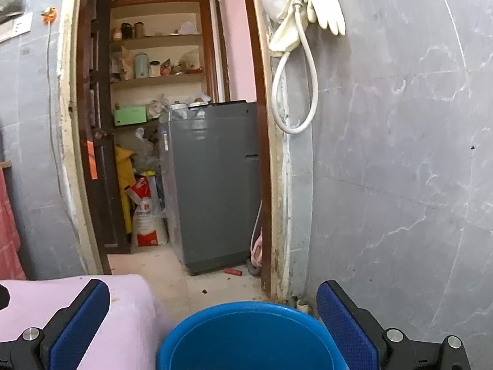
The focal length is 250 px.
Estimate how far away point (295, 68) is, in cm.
74.6
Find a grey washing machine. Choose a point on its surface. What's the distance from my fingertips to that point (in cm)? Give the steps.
Where the fingertips would meet: at (211, 277), depth ≈ 12.9 cm
Grey washing machine: at (208, 144), depth ≈ 114.3 cm
Ahead = object depth - fingertip depth = 114.3 - 12.9 = 101.4 cm
Right of the fingertips ≈ -0.6 cm
Down from the fingertips ≈ -33.9 cm
Total distance = sqrt(ahead^2 + right^2 + down^2) = sqrt(101.4^2 + (-0.6)^2 + (-33.9)^2) = 106.9 cm
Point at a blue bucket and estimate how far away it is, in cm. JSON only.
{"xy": [272, 349], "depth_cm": 41.8}
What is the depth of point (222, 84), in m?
1.796
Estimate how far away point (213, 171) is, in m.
1.181
